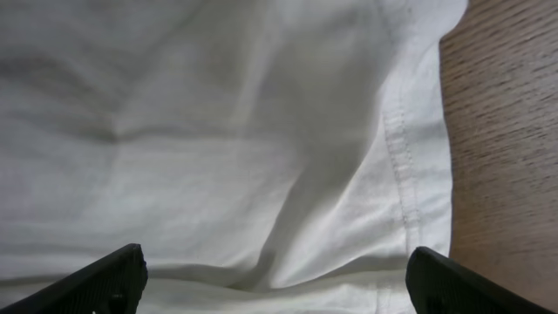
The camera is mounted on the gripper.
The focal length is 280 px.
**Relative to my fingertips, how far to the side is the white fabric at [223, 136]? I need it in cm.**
It comes to 2.3 centimetres to the left.

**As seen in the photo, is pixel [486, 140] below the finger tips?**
No.

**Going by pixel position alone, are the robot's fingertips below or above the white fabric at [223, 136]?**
The robot's fingertips appear below the white fabric at [223, 136] in the photo.

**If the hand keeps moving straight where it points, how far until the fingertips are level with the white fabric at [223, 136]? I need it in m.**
Around 0.045 metres to go.

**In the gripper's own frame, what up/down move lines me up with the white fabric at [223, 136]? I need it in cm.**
You'd move 2.7 centimetres up.

